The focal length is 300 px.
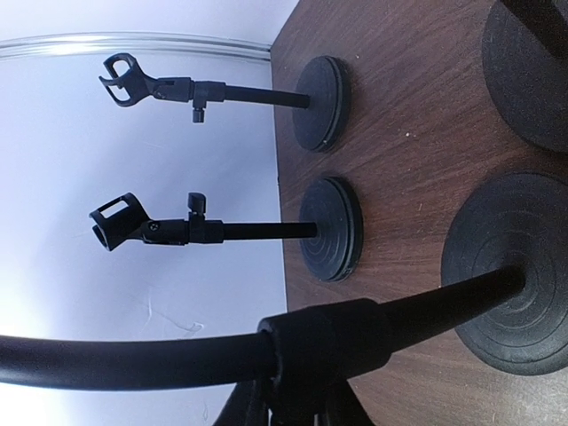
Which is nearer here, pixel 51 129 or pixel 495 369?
pixel 495 369

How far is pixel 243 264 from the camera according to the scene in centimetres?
49.0

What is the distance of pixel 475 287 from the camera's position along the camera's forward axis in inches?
3.98

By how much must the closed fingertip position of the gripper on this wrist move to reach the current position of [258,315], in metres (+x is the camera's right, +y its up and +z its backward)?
(-0.051, -0.121, -0.393)

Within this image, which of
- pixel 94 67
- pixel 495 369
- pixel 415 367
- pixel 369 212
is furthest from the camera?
pixel 94 67

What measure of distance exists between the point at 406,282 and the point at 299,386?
182mm

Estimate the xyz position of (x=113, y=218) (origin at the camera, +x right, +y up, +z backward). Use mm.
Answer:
(-152, -7, -231)

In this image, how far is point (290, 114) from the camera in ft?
1.403

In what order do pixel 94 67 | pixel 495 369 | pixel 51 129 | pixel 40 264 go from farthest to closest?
pixel 94 67
pixel 51 129
pixel 40 264
pixel 495 369

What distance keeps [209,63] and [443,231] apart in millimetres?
518

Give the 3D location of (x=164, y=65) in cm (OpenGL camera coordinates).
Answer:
(-23.2, 27.4, -48.9)

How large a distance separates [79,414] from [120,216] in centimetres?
41.6

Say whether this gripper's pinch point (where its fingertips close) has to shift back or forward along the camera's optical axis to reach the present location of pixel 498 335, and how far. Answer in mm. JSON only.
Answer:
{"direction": "forward", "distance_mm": 33}

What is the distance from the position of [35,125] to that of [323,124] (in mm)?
486

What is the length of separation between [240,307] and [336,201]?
0.936 feet

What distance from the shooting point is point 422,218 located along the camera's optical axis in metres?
0.205

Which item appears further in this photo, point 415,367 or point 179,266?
point 179,266

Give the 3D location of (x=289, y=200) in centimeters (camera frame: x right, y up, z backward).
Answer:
(0.2, 1.5, -43.0)

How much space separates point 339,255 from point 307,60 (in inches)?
10.29

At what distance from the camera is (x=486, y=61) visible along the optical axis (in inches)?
5.09

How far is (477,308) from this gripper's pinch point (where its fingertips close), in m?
0.073

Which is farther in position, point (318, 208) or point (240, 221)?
point (240, 221)

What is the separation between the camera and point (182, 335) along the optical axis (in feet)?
1.441

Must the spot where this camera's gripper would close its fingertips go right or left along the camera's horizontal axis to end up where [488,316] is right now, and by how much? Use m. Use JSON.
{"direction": "right", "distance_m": 0.108}

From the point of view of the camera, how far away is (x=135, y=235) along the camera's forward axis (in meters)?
0.244

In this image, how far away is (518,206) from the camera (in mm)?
120

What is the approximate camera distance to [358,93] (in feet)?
0.892
